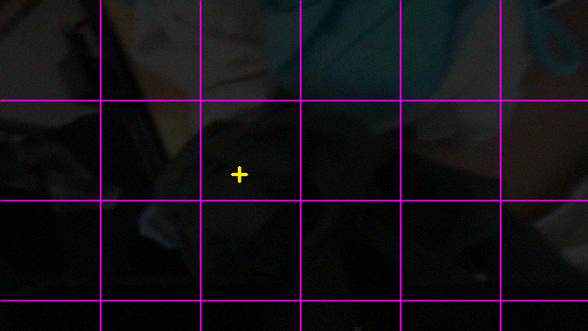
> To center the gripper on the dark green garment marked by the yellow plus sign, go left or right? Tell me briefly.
My answer: left.
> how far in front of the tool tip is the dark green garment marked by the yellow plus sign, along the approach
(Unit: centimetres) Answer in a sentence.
It's 5.8 cm.
